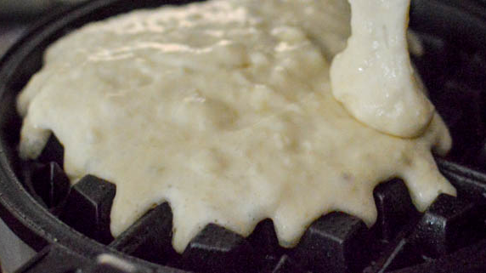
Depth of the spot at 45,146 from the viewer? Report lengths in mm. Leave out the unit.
395
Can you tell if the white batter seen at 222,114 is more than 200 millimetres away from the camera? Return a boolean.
true
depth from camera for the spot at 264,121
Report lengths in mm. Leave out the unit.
384
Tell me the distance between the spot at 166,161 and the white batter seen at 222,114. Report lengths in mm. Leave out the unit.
27
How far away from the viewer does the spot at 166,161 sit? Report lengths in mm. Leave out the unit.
370
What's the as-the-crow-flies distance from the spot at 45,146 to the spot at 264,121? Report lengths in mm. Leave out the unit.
75
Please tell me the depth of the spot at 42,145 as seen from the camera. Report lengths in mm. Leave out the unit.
395
